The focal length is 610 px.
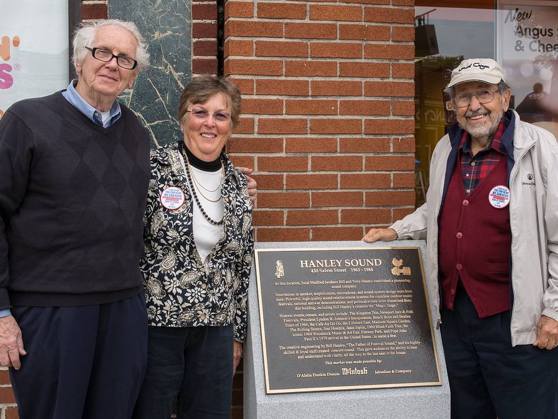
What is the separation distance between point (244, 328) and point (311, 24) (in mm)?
1914

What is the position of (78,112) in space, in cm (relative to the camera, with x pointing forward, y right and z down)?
(261, -85, -41)

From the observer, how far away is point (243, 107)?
379 cm

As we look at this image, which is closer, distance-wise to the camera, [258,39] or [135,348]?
[135,348]

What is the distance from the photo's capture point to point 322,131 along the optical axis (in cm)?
388

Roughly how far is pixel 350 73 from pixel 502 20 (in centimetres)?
149

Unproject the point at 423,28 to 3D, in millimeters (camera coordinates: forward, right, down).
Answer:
(4459, 1054, -1318)

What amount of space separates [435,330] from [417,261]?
0.40 m

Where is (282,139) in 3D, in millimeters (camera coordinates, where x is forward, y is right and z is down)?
(3836, 23, -436)

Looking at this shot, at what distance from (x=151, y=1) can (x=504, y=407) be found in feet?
10.3

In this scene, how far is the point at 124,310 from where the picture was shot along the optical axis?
266 centimetres

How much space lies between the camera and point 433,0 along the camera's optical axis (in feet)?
14.7

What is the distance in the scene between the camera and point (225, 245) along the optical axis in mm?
2994

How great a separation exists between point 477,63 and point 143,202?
6.02 ft

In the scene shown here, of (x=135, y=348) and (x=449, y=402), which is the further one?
(x=449, y=402)

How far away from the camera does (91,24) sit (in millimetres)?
2778

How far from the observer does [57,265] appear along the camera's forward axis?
2.49m

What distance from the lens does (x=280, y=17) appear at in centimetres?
379

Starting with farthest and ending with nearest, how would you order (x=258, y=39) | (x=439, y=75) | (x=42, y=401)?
(x=439, y=75) > (x=258, y=39) > (x=42, y=401)

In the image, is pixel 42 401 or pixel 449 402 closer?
pixel 42 401

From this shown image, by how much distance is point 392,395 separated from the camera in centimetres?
327

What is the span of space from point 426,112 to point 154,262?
2.53 m

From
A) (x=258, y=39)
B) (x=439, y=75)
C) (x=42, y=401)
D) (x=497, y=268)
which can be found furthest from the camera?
(x=439, y=75)
